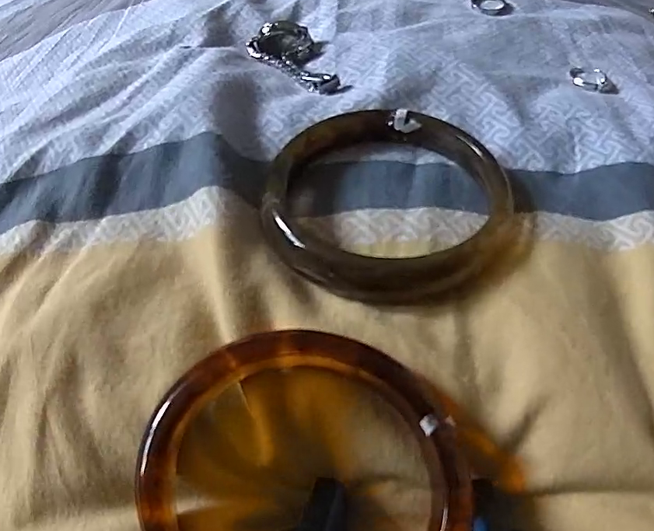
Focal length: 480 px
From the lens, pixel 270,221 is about 131 mm away.
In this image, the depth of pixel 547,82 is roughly 181 mm.
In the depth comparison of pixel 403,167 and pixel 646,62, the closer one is pixel 403,167.
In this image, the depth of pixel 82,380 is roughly 109 mm.
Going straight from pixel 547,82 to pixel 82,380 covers 202 mm.
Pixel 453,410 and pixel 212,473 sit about 54 mm from each other.
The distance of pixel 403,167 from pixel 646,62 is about 177 mm.
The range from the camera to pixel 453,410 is 96 mm.
